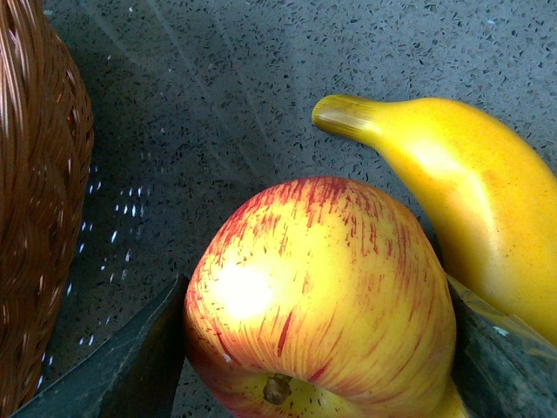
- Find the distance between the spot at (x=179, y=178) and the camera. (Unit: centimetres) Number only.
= 16.3
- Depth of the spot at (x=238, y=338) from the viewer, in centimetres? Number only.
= 7.0
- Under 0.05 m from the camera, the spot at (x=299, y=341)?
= No
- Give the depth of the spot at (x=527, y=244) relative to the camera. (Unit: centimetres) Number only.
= 10.1
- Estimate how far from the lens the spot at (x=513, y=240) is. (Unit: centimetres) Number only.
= 10.2
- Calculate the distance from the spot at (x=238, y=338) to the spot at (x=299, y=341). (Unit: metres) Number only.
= 0.013
